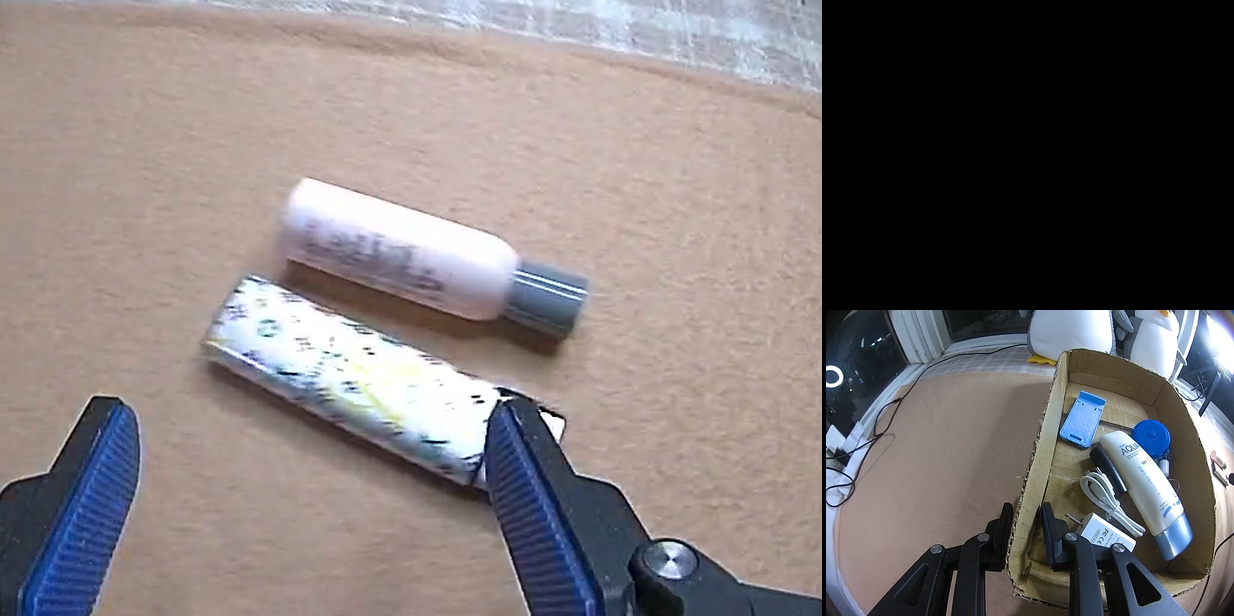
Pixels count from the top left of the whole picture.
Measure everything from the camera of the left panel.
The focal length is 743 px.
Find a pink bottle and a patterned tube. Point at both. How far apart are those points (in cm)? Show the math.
Pink bottle: at (415, 259), depth ≈ 16.2 cm
Patterned tube: at (360, 378), depth ≈ 15.7 cm
Offset across the image ≈ 2.8 cm
Depth offset = 16.2 - 15.7 = 0.5 cm
Distance = √(offset across the image² + depth offset²) = √(2.8² + 0.5²) = 2.8 cm
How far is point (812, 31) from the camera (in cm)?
20.8
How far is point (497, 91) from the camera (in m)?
0.206
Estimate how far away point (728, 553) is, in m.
0.134
